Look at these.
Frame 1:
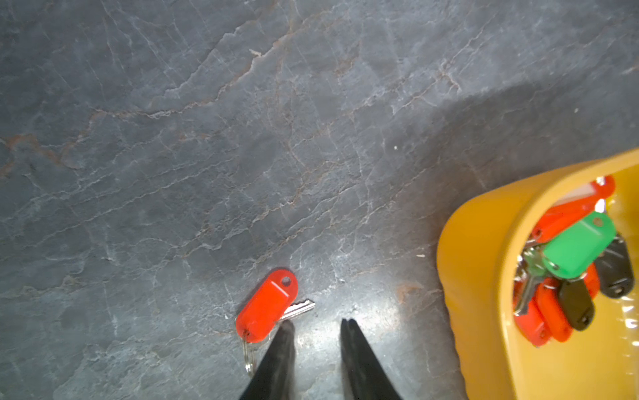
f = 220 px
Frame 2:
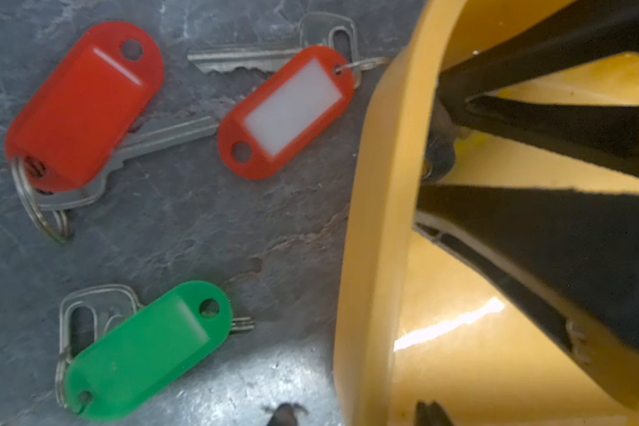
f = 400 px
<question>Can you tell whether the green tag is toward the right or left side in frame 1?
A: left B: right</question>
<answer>B</answer>
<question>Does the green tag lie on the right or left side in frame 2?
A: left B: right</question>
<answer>A</answer>
